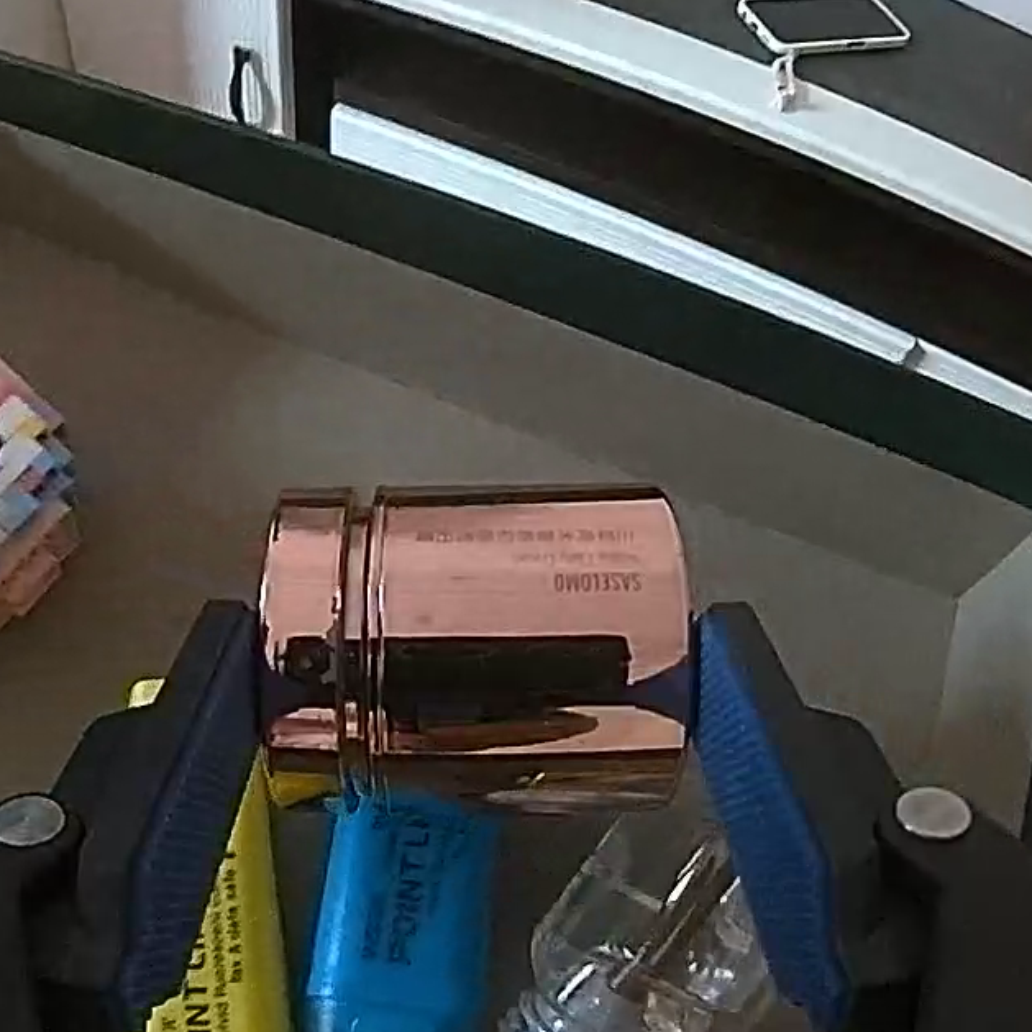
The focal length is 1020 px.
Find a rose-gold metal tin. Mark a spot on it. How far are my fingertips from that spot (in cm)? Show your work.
Where the fingertips would meet: at (478, 651), depth ≈ 12.9 cm
Rose-gold metal tin: at (494, 652), depth ≈ 11.0 cm
Ahead = object depth - fingertip depth = 11.0 - 12.9 = -1.9 cm
Right of the fingertips ≈ 0.2 cm
Down from the fingertips ≈ -0.5 cm
Distance = sqrt(ahead^2 + right^2 + down^2) = sqrt((-1.9)^2 + 0.2^2 + (-0.5)^2) = 2.0 cm
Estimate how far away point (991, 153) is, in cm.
77.8
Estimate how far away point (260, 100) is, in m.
0.956
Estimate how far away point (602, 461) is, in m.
0.193
